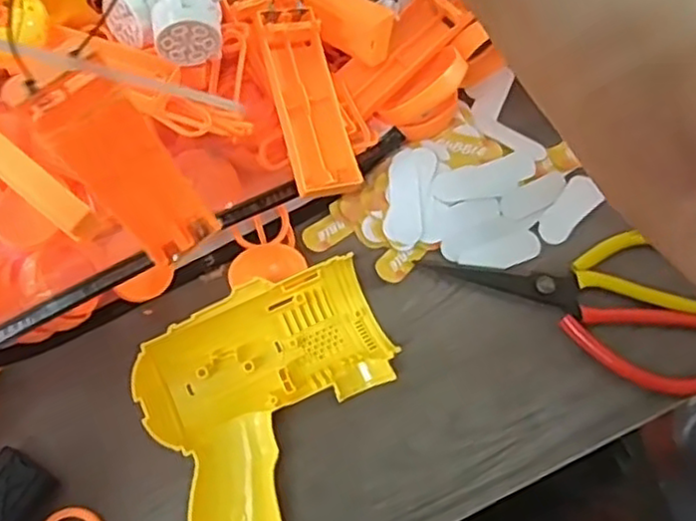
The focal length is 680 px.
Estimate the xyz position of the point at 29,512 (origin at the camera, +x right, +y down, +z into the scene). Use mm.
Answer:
(-157, 123, 340)

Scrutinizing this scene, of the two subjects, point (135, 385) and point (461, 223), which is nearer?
point (135, 385)

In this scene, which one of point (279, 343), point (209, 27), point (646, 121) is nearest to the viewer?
point (646, 121)

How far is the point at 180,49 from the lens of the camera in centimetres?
34.7

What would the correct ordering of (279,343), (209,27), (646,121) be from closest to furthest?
(646,121) → (209,27) → (279,343)

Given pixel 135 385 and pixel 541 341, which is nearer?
pixel 135 385

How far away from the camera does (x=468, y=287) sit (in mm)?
399

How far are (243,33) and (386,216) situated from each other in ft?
0.442

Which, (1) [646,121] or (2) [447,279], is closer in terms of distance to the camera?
(1) [646,121]

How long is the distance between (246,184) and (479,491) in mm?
212

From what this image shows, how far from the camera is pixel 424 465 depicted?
14.58 inches

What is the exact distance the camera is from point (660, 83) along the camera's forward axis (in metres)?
0.193

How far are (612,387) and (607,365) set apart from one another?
0.45 inches

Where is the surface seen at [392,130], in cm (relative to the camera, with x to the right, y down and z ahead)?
(2.6, -7.8, 40.2)

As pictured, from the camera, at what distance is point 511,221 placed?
1.341ft

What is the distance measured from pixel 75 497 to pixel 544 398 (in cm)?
24.9

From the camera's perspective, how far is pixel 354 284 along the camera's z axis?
38.6 centimetres

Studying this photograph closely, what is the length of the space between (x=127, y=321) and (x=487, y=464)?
21.2 centimetres

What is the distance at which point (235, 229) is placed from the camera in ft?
1.307

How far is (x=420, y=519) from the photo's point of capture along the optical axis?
1.202ft

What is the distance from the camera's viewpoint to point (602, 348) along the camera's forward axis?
385 mm

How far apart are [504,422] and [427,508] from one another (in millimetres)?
59

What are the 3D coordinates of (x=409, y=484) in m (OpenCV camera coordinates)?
(0.031, 0.114, 0.368)
